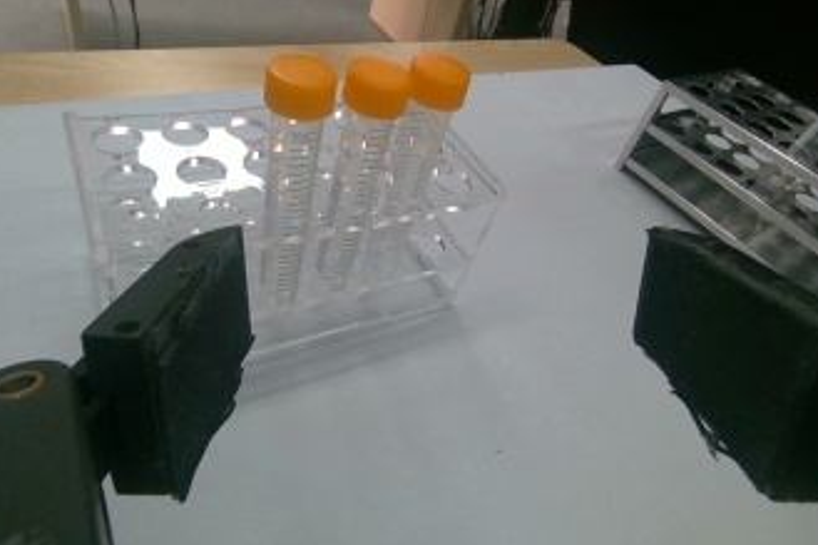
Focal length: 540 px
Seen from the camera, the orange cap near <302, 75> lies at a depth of 15.3 cm.
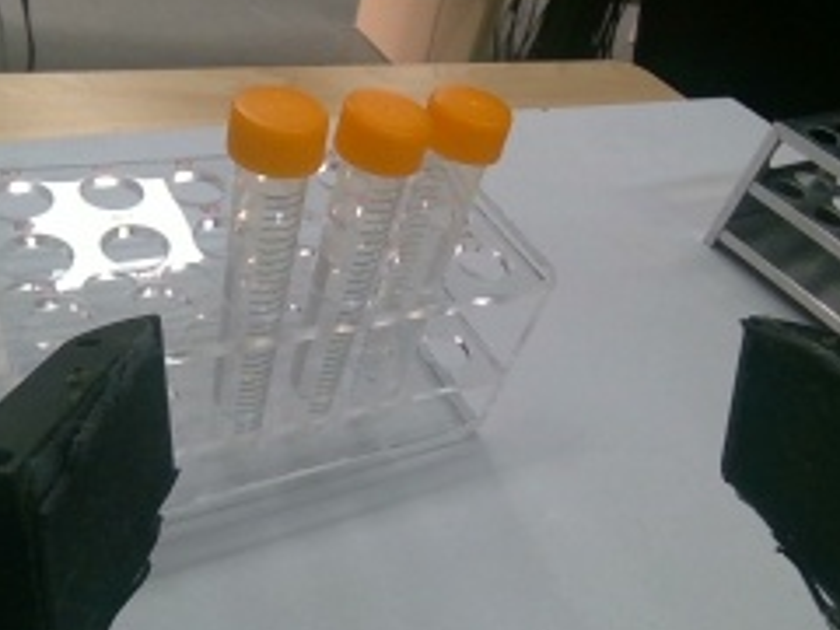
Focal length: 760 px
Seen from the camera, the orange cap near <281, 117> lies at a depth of 15.6 cm.
